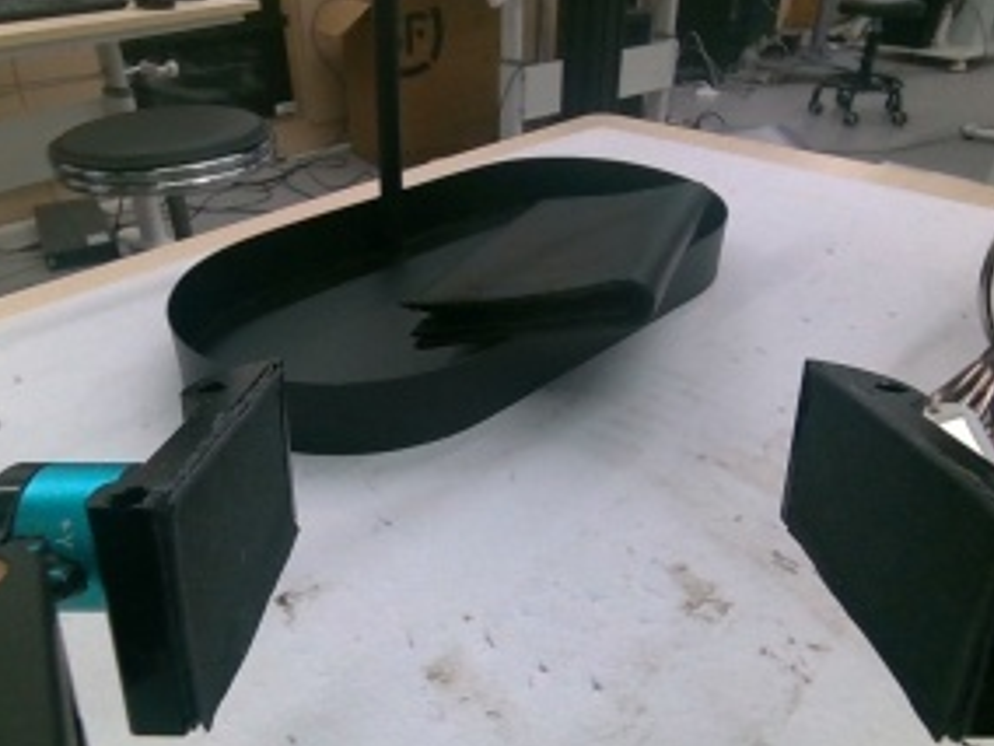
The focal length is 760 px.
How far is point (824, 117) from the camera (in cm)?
313.0
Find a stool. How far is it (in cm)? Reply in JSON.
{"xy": [155, 152], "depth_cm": 102.0}
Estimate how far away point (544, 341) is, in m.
0.291
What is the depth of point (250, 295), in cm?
36.1
